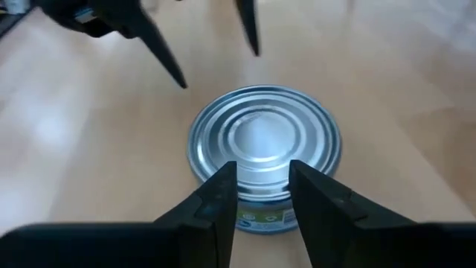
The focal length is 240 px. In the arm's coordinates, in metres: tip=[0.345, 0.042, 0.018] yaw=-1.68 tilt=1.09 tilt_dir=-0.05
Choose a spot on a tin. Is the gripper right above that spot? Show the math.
Tin: pixel (264, 145)
Going straight down, the gripper lands at: (262, 186)
Gap right in the image ≈ 0.002 m
Gap up in the image ≈ 0.024 m
Image right, in the arm's axes = (cos(yaw), sin(yaw)) = (cos(-1.68), sin(-1.68)) = (-0.109, -0.994)
Image up, in the arm's axes = (-sin(yaw), cos(yaw)) = (0.994, -0.109)
Move = gap right * image right + gap up * image up = 0.002 * (-0.109, -0.994) + 0.024 * (0.994, -0.109) = (0.024, -0.005) m
Target = tip + move = (0.345, 0.042) + (0.024, -0.005) = (0.369, 0.037) m
Distance to move = sqrt(0.024^2 + (-0.005)^2) = 0.025 m
Lined up (within 0.02 m)? 0.025 >= 0.02, so no
